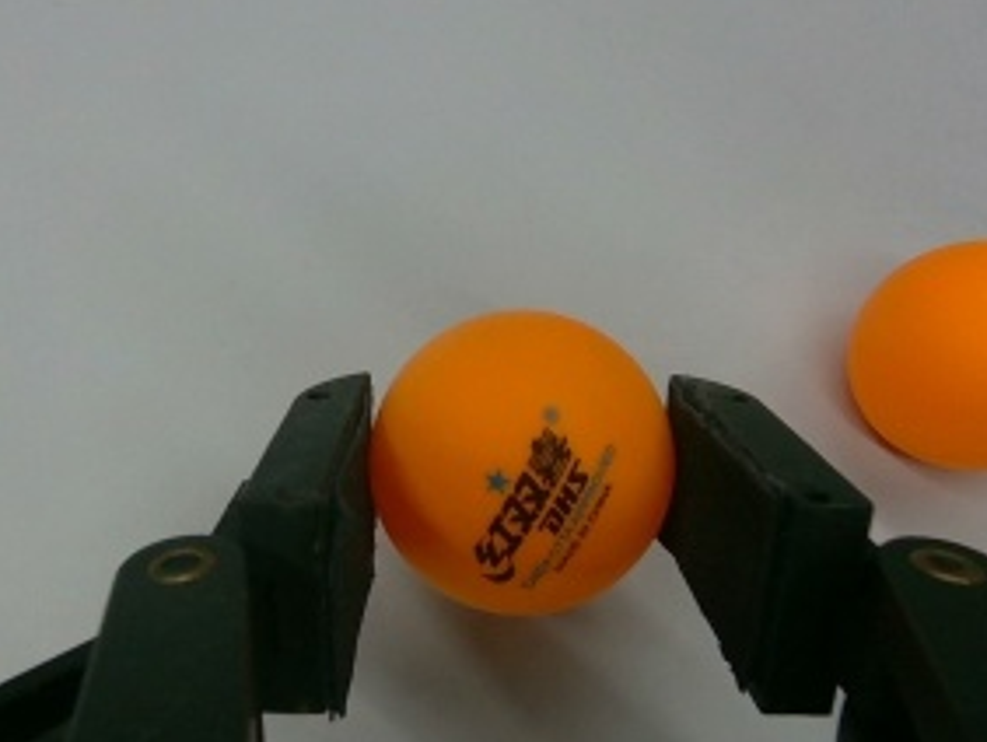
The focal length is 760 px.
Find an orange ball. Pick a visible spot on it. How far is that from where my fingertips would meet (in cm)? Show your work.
Where the fingertips would meet: pixel (517, 435), depth ~ 11.2 cm
Orange ball: pixel (523, 463), depth ~ 7.2 cm
Forward = object depth - fingertip depth = 7.2 - 11.2 = -4.0 cm
Right of the fingertips ~ -0.3 cm
Down from the fingertips ~ 0.0 cm
Straight-line distance = sqrt(forward**2 + right**2 + down**2) = sqrt((-4.0)**2 + (-0.3)**2 + 0.0**2) = 4.0 cm
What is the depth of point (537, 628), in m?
0.125
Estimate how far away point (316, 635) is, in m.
0.070
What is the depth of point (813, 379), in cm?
14.9
